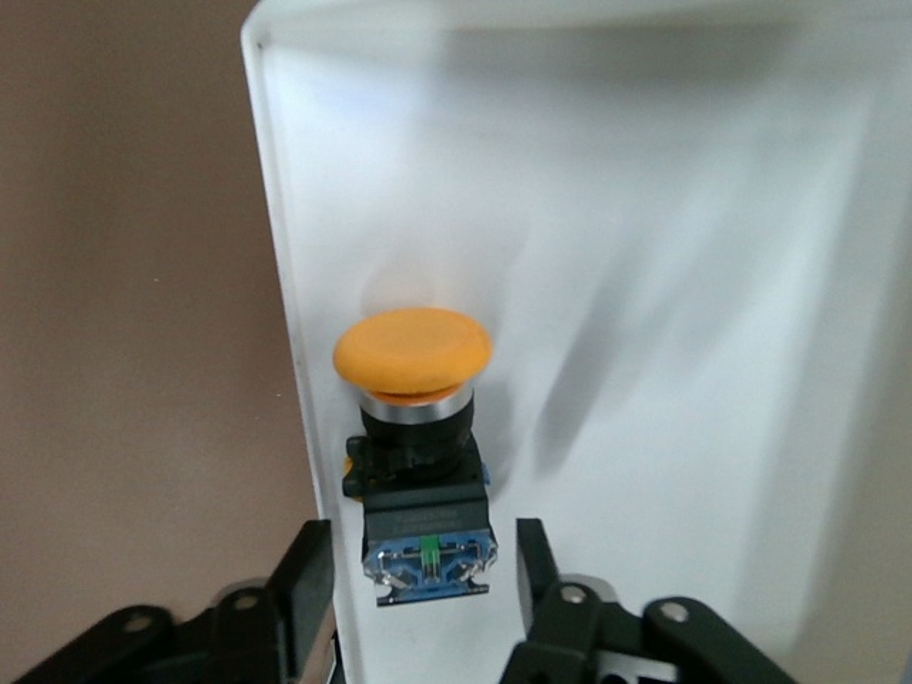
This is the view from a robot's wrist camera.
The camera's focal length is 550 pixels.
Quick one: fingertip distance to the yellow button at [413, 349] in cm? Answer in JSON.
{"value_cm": 8.0}
